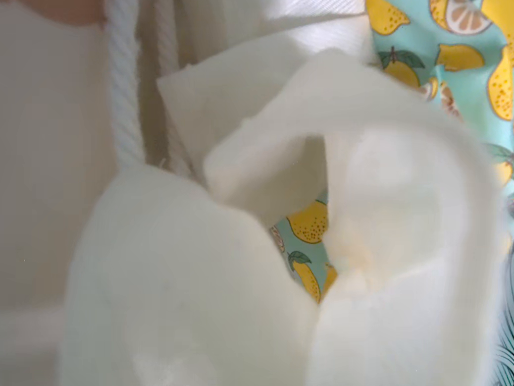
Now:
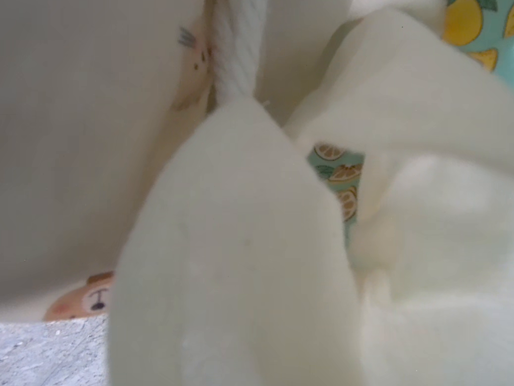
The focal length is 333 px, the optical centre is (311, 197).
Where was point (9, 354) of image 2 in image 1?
out of view
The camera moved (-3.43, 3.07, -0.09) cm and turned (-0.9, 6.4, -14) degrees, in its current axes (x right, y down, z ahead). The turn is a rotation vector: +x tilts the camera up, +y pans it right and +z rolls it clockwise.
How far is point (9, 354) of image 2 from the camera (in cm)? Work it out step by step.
In image 1: out of view, so can't triangulate
Depth ≈ 14.7 cm
